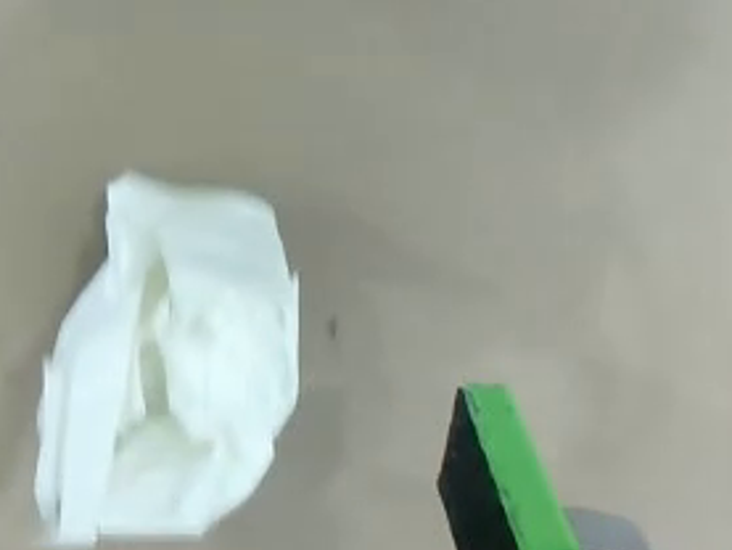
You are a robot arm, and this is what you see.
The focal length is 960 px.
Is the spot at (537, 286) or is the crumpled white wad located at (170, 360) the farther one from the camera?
the spot at (537, 286)

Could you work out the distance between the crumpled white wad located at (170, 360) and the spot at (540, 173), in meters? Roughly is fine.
0.07 metres

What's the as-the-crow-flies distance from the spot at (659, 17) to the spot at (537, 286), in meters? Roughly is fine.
0.05 metres

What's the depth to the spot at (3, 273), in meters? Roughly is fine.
0.16 metres

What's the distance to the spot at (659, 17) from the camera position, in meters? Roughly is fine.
0.16 metres

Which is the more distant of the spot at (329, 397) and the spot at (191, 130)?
the spot at (329, 397)

